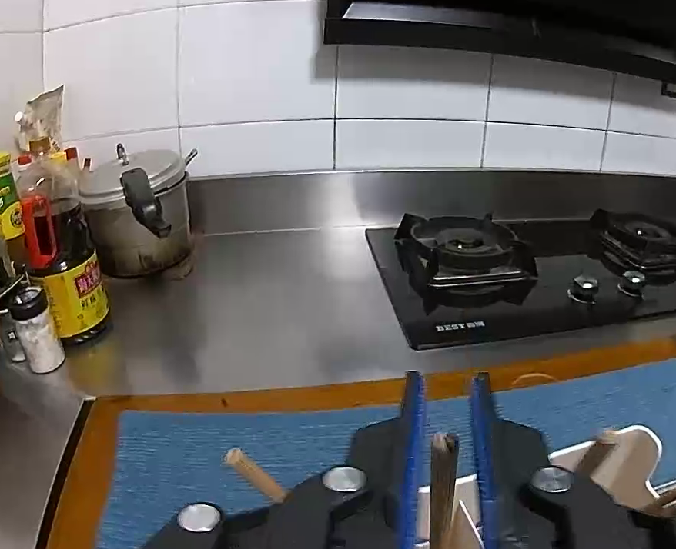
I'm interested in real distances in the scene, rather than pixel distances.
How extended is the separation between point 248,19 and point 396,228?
21.22 inches

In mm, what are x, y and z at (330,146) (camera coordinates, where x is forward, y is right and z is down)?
(969, -21, -265)

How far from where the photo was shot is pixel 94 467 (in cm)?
42.5

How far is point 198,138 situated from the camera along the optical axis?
3.059 ft

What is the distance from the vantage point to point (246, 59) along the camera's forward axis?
871 millimetres

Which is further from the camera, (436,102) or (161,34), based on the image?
(436,102)

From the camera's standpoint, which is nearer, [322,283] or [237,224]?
[322,283]

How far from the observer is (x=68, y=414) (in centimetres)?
50.6

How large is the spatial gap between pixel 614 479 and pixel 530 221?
847mm

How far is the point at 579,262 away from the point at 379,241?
39.8 cm

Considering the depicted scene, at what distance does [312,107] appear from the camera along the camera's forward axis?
92.7 cm

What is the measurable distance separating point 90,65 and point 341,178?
611 millimetres

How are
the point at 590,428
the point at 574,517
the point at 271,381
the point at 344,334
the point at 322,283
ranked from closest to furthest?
1. the point at 574,517
2. the point at 590,428
3. the point at 271,381
4. the point at 344,334
5. the point at 322,283

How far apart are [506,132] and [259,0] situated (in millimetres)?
608

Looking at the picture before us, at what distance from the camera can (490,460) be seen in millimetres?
84

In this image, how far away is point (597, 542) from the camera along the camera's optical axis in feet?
0.18

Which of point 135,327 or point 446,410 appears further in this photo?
point 135,327

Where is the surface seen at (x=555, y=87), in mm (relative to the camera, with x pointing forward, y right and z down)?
(937, 477, -433)

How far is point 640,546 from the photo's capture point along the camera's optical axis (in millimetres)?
58

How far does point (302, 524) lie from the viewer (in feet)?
0.23

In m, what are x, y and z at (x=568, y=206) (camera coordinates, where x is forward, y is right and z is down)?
(1.039, 0.549, -0.167)

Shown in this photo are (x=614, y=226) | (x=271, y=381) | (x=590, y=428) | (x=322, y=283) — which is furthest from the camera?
(x=614, y=226)

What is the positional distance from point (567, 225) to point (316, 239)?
0.57 metres
